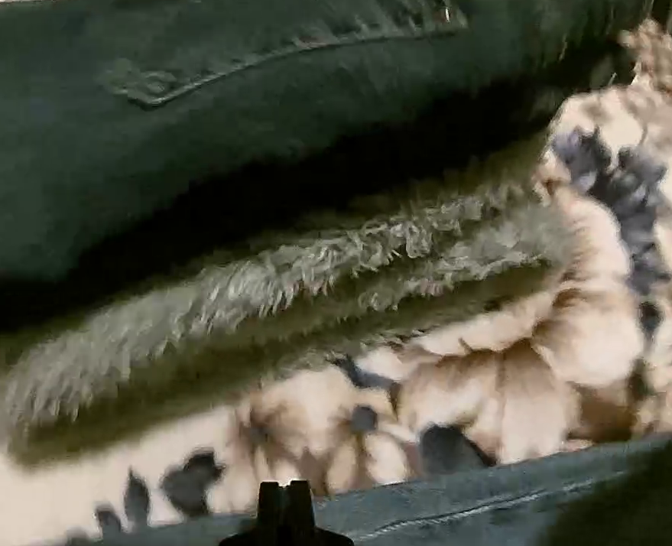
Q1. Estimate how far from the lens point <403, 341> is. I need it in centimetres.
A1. That's 23.0 centimetres.

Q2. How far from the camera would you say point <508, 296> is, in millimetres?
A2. The depth is 236 millimetres.

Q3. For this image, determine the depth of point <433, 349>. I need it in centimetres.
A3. Somewhere near 22.9 centimetres.

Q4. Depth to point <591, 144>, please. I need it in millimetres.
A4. The camera is 304 millimetres from point <591, 144>.

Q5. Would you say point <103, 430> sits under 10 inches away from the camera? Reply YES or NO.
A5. YES

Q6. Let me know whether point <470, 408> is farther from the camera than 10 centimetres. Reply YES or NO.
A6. YES

